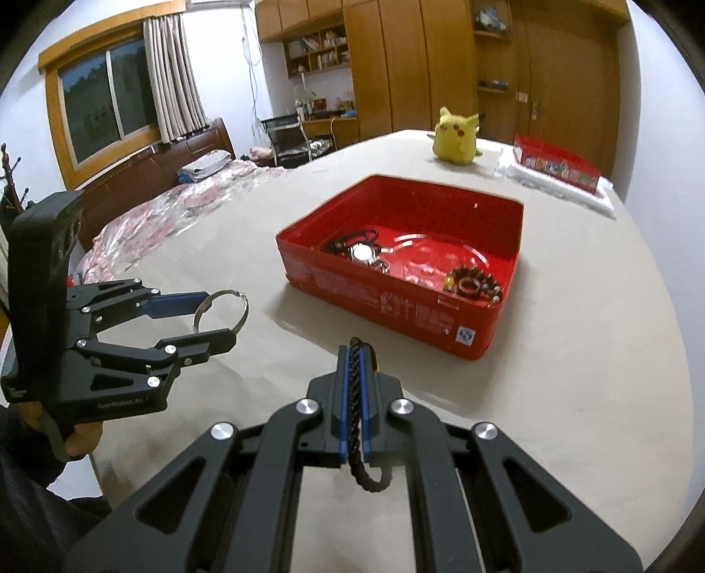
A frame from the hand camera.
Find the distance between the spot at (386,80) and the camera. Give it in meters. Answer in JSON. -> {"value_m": 1.779}
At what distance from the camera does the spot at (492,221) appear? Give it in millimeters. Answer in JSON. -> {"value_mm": 346}
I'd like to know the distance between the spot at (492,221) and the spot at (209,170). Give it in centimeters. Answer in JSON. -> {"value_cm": 232.3}
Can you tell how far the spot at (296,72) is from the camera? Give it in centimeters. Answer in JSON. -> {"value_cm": 251.1}
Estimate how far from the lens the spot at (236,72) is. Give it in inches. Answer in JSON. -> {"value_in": 80.2}
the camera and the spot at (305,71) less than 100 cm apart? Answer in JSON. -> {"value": false}
